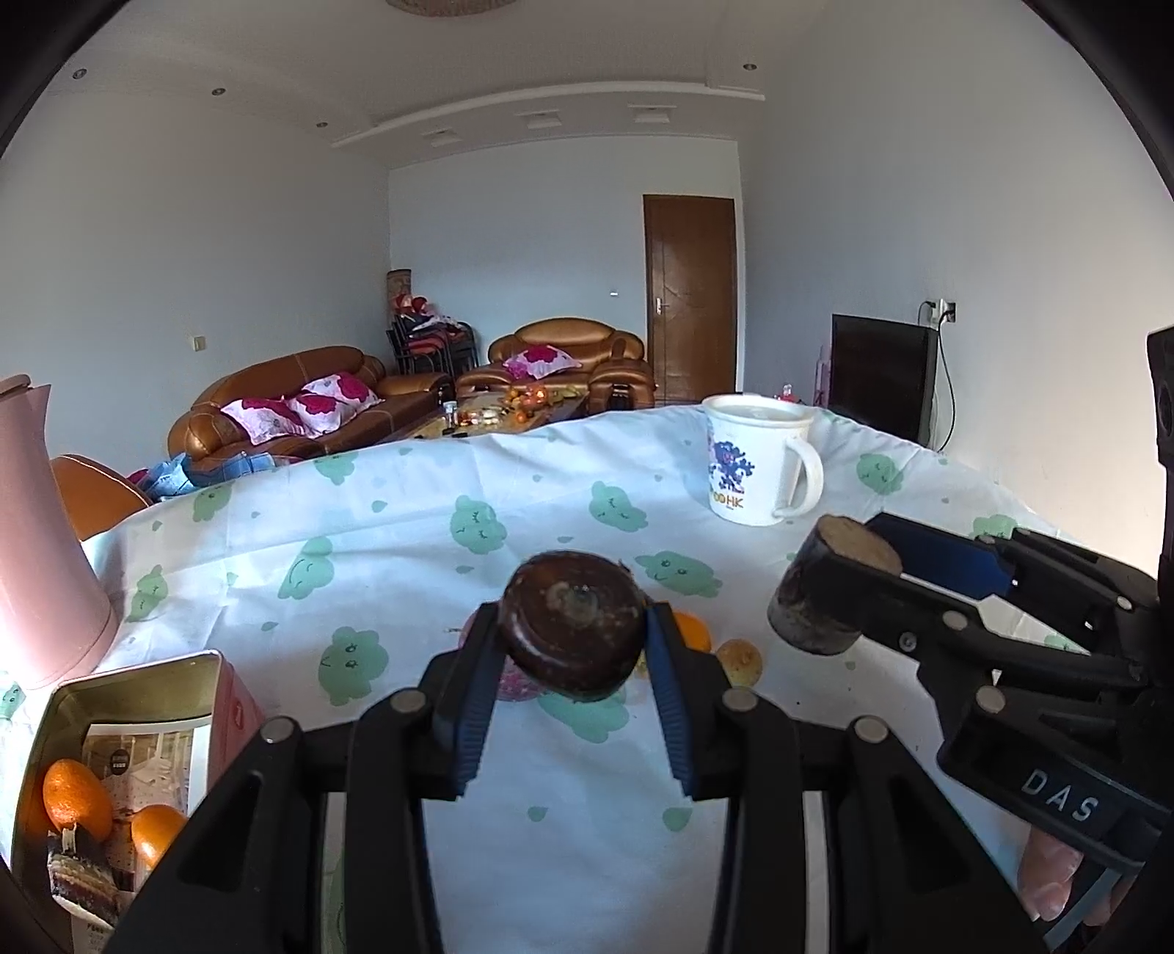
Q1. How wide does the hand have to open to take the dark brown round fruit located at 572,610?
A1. 1.5 inches

